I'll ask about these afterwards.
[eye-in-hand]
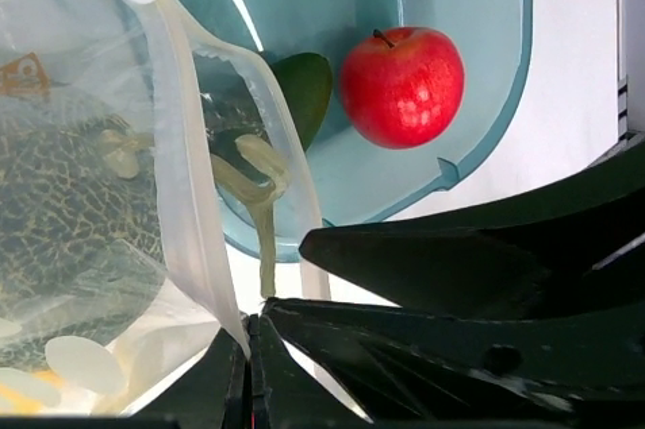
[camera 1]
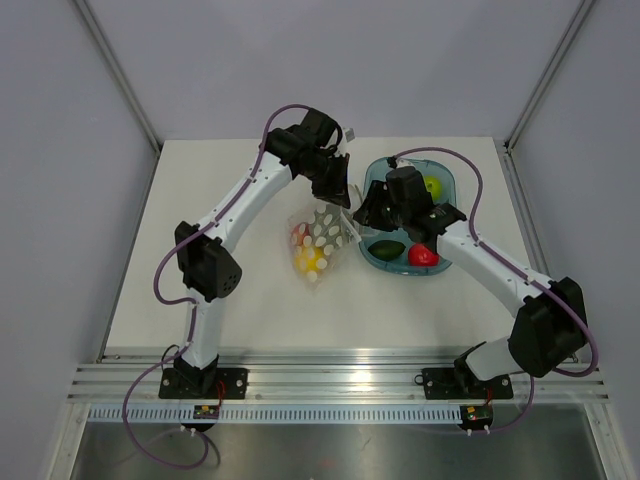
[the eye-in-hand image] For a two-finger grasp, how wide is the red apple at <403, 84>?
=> About 0.077m.
